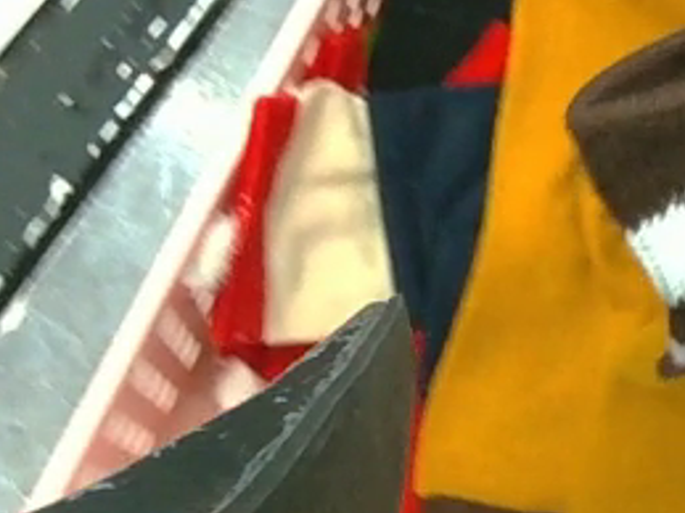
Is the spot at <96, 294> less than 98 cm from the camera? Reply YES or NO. YES
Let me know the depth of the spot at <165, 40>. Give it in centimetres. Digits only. 42.4
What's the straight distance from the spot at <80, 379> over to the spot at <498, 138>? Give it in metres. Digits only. 0.155
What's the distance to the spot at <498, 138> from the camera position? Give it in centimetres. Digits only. 36.3
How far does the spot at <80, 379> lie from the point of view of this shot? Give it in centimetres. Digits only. 39.5
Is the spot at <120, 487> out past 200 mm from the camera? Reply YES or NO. NO
